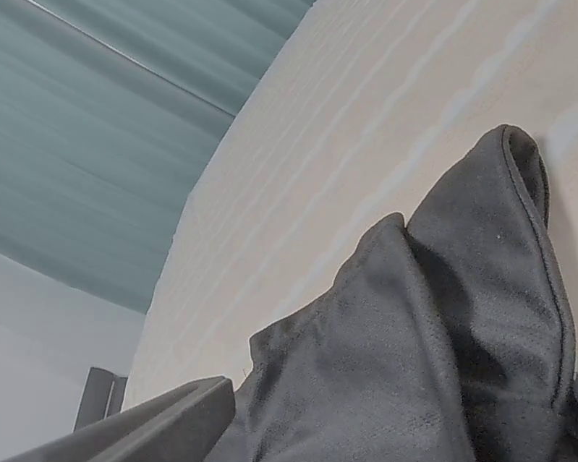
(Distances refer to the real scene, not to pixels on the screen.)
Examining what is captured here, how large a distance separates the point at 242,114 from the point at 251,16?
52.1 centimetres

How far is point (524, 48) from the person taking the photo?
154 millimetres

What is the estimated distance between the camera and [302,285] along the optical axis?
28.5 centimetres

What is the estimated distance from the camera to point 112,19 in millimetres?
1402

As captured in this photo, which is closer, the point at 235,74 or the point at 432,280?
the point at 432,280

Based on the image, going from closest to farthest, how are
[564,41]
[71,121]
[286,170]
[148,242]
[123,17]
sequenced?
[564,41] < [286,170] < [123,17] < [71,121] < [148,242]

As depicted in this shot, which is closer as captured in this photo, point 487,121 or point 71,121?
point 487,121

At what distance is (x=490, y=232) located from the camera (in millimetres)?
114

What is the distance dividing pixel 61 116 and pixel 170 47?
63.7 cm

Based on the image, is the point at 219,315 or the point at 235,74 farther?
the point at 235,74

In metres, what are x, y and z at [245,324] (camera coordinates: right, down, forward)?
(-0.043, 0.090, 0.366)

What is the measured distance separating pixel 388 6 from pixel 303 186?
239 millimetres

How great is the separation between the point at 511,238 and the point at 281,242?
0.27 metres

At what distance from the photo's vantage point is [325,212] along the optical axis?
30.0cm

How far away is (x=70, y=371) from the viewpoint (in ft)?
7.16

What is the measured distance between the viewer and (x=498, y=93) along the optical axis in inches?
6.45

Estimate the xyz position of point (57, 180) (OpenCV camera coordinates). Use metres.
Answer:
(-1.217, -0.234, 1.880)

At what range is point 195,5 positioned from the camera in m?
1.38

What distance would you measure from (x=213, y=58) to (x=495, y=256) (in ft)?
5.38

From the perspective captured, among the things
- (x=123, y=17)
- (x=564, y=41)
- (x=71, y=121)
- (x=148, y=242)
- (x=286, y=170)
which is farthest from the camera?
(x=148, y=242)

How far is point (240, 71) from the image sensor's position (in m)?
1.56

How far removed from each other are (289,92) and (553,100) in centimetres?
59.5

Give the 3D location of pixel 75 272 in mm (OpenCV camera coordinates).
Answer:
(-1341, 272, 2303)
